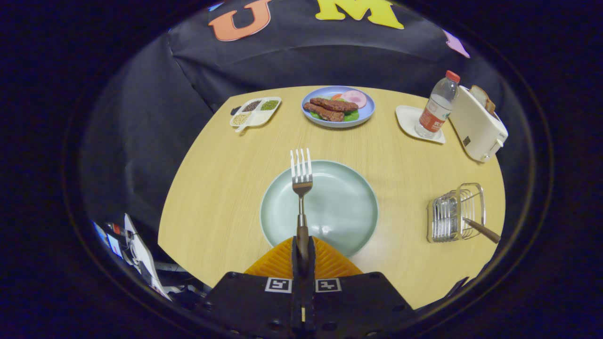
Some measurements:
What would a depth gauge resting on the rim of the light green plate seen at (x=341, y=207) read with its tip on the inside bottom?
1.9 cm.
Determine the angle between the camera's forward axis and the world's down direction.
29°.
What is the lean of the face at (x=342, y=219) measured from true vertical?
87°.
